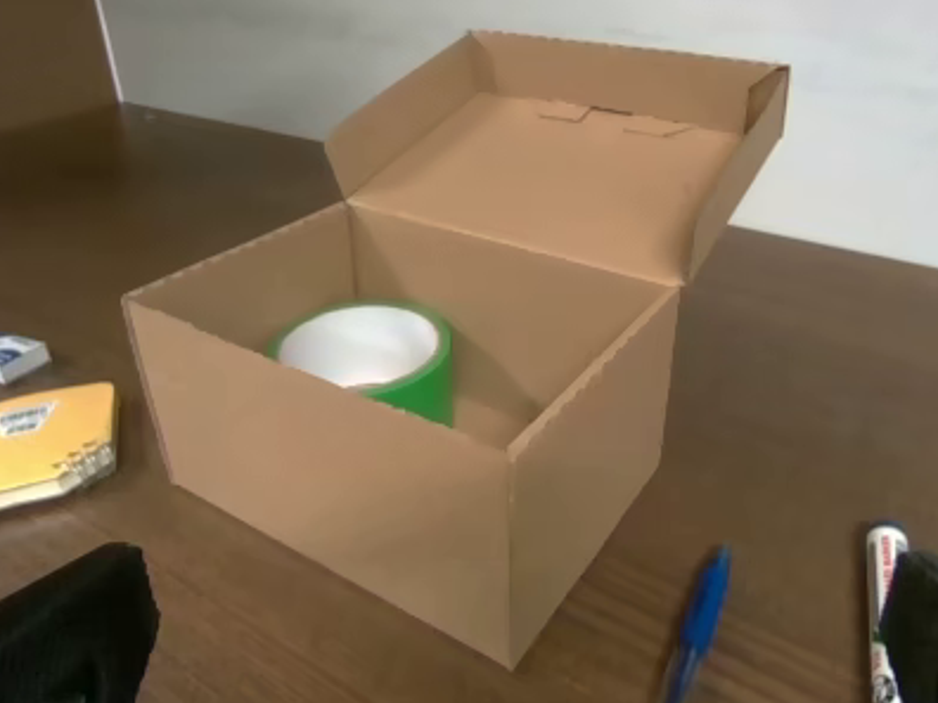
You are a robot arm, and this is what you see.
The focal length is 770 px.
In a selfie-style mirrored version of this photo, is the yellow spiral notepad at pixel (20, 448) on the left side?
no
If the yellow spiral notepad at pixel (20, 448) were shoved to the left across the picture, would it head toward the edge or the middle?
the edge
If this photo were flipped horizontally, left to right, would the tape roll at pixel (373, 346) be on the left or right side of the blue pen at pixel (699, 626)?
right
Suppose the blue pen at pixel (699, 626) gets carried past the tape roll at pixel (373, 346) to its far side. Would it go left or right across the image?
left
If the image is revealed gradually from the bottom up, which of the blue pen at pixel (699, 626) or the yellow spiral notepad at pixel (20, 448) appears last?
the yellow spiral notepad
